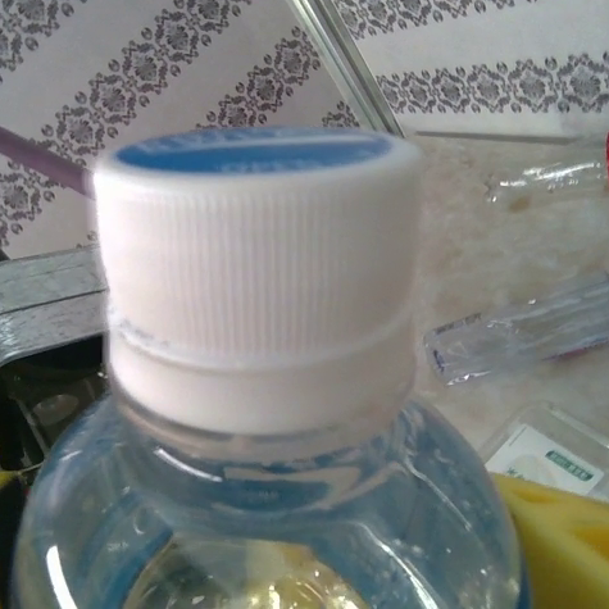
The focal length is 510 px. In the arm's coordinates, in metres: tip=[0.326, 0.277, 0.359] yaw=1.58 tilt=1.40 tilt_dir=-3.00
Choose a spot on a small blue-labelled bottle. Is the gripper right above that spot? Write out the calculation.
Small blue-labelled bottle: at (262, 467)
Where the gripper would land: below the image
Offset right in the image ≈ 0.017 m
Offset up in the image ≈ -0.012 m, ignoring height (the point only appears above the landing spot because of the viewpoint)
Image right, in the arm's axes = (cos(yaw), sin(yaw)) = (cos(1.58), sin(1.58)) = (-0.009, 1.000)
Image up, in the arm's axes = (-sin(yaw), cos(yaw)) = (-1.000, -0.009)
Move = offset right · image right + offset up · image up = 0.017 · (-0.009, 1.000) + (-0.012) · (-1.000, -0.009) = (0.012, 0.017) m
New position = tip + move = (0.326, 0.277) + (0.012, 0.017) = (0.338, 0.294) m
Distance to move = √(0.012² + 0.017²) = 0.021 m
Lined up (within 0.02 m)? 0.021 ≥ 0.02, so no
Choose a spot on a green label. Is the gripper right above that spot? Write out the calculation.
Green label: at (553, 455)
Where the gripper would land: below the image
Offset right in the image ≈ 0.051 m
Offset up in the image ≈ 0.152 m
Image right, in the arm's axes = (cos(yaw), sin(yaw)) = (cos(1.58), sin(1.58)) = (-0.009, 1.000)
Image up, in the arm's axes = (-sin(yaw), cos(yaw)) = (-1.000, -0.009)
Move = offset right · image right + offset up · image up = 0.051 · (-0.009, 1.000) + 0.152 · (-1.000, -0.009) = (-0.152, 0.050) m
New position = tip + move = (0.326, 0.277) + (-0.152, 0.050) = (0.174, 0.327) m
Distance to move = √((-0.152)² + 0.050²) = 0.160 m
Lined up (within 0.02 m)? 0.160 ≥ 0.02, so no
